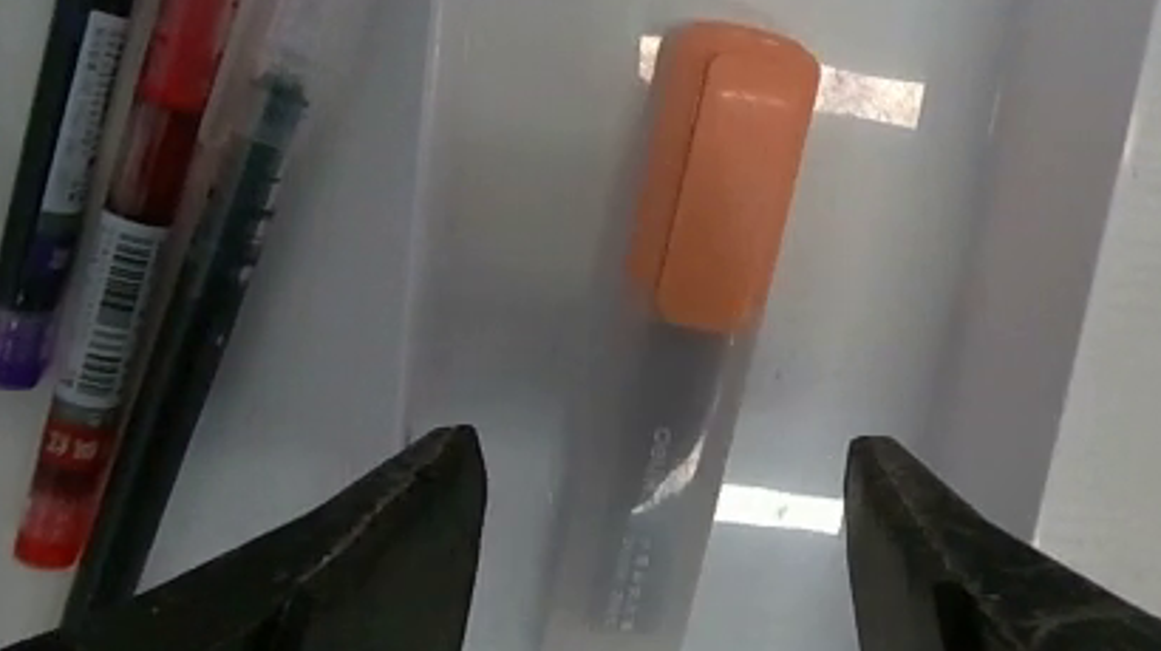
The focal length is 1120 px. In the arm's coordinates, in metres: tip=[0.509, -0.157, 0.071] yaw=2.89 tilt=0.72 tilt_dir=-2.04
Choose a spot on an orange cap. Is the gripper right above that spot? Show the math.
Orange cap: at (731, 83)
Where the gripper would land: (628, 390)
Error right in the image: about 0.013 m
Error up in the image: about 0.050 m
Image right, in the arm's axes = (cos(yaw), sin(yaw)) = (cos(2.89), sin(2.89)) = (-0.969, 0.249)
Image up, in the arm's axes = (-sin(yaw), cos(yaw)) = (-0.249, -0.969)
Move = error right * image right + error up * image up = 0.013 * (-0.969, 0.249) + 0.050 * (-0.249, -0.969) = (-0.025, -0.045) m
Goal = tip + move = (0.509, -0.157) + (-0.025, -0.045) = (0.484, -0.202) m
Length of the move = sqrt((-0.025)^2 + (-0.045)^2) = 0.051 m
Lined up (within 0.02 m)? 0.051 >= 0.02, so no
